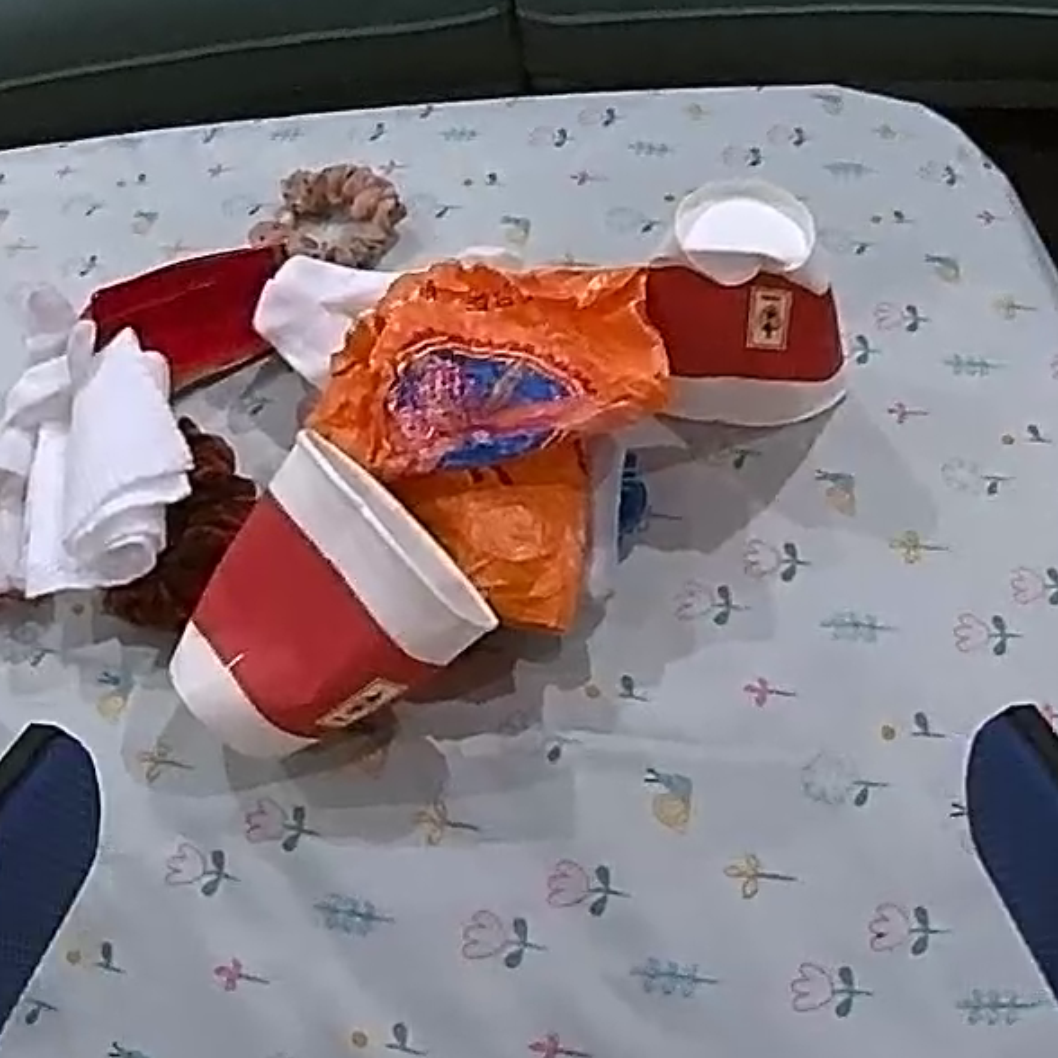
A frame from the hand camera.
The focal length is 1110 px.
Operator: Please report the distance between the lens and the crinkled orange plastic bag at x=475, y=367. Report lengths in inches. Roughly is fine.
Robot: About 15 in.
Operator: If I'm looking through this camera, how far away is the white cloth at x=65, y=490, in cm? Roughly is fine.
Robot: About 38 cm.
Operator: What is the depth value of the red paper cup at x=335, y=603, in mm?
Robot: About 316 mm.
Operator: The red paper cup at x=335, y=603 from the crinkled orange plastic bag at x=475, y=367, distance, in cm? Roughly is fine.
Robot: About 10 cm.
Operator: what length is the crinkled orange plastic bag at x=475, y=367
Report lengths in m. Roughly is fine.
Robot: About 0.12 m.
